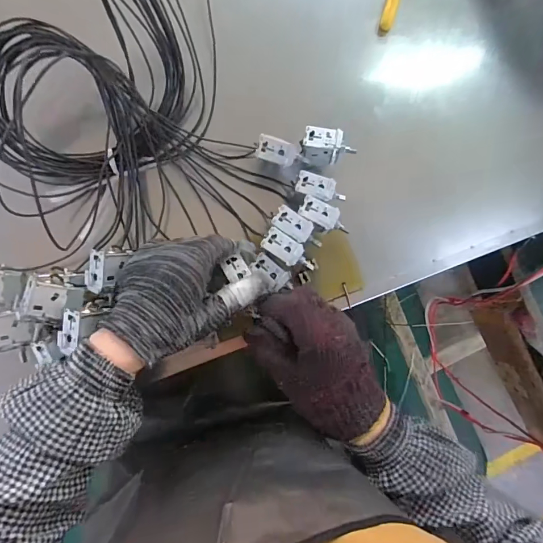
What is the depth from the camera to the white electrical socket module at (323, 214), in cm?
38.9
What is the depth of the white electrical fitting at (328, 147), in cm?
40.5
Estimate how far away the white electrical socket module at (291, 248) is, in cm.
37.2
